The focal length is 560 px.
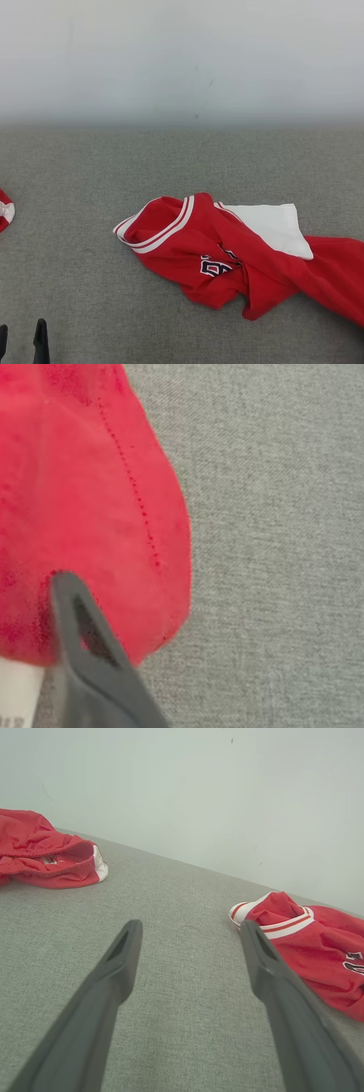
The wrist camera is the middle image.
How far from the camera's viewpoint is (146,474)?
0.578 feet

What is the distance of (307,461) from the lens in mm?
207

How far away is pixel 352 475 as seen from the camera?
21.3 centimetres

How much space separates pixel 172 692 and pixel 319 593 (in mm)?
59

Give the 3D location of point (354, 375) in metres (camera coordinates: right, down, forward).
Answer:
(0.062, -0.064, 0.242)

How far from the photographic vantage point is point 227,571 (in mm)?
173

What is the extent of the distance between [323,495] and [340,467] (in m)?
0.016

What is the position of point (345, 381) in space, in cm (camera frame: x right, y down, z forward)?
(5.8, -6.2, 23.7)

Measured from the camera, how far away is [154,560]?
164 millimetres

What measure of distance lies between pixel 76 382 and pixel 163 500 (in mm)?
45

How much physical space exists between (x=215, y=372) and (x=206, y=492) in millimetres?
51

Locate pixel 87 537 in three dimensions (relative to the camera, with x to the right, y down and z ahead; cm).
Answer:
(-2.3, -0.2, 14.1)

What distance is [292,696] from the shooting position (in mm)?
166

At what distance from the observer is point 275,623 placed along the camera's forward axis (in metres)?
0.173

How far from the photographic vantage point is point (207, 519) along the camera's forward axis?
0.177 metres

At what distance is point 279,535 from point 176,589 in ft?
0.142

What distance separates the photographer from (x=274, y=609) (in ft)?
0.572
